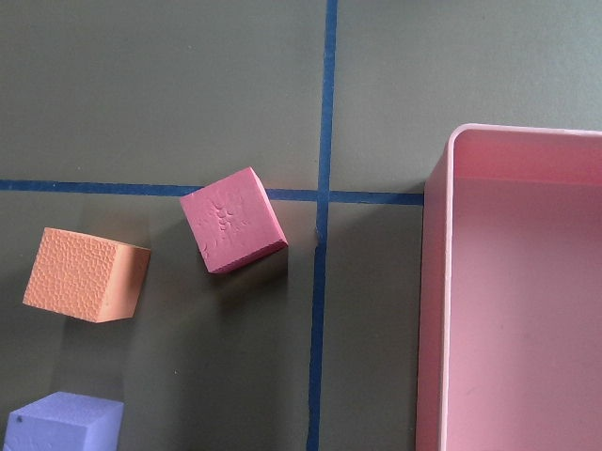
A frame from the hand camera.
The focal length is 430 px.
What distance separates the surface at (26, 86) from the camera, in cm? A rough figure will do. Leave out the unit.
41
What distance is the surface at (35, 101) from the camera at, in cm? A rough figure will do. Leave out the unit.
41
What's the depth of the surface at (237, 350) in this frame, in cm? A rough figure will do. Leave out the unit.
37
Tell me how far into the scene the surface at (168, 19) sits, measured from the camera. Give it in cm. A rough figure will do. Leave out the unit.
41
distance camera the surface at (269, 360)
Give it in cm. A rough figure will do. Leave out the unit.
37
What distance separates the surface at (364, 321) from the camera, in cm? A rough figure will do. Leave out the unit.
37
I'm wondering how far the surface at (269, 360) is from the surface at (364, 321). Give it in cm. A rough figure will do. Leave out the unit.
9
